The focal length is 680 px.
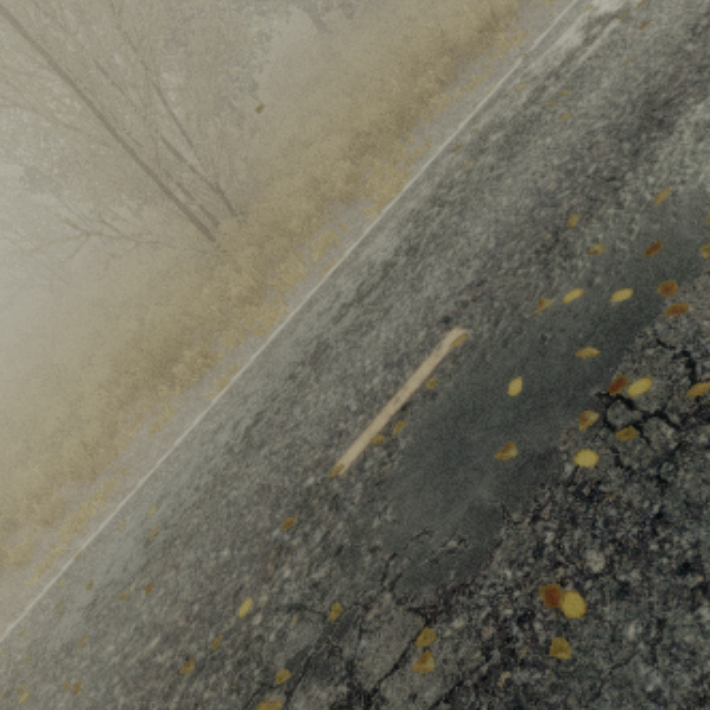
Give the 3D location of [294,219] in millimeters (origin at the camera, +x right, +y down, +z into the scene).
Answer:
(-895, -2028, 11186)

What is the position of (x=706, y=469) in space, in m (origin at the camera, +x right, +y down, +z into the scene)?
(1.73, 0.56, 3.17)

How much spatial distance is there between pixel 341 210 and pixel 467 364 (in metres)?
6.27

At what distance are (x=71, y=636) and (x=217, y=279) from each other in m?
6.64

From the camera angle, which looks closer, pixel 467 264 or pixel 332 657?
pixel 332 657

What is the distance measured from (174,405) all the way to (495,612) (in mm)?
7363

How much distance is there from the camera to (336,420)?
19.3 ft

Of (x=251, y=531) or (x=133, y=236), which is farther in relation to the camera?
(x=133, y=236)

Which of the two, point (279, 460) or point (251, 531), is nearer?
point (251, 531)

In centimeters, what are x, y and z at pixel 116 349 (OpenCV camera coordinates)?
(-463, 0, 1410)

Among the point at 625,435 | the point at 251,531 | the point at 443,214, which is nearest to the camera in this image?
the point at 625,435

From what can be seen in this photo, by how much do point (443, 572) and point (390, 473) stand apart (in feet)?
3.63

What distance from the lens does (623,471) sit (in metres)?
3.48

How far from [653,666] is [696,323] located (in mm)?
2028

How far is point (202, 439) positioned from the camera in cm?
789

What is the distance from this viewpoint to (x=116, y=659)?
223 inches

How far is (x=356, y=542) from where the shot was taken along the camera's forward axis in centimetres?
455

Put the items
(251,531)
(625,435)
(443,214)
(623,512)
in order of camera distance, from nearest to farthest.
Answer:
(623,512), (625,435), (251,531), (443,214)

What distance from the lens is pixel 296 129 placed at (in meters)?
16.8

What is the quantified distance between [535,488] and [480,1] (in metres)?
12.1

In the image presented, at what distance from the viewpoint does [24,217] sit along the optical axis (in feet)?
81.7

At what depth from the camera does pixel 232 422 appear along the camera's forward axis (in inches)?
299

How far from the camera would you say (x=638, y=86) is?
6.30 metres
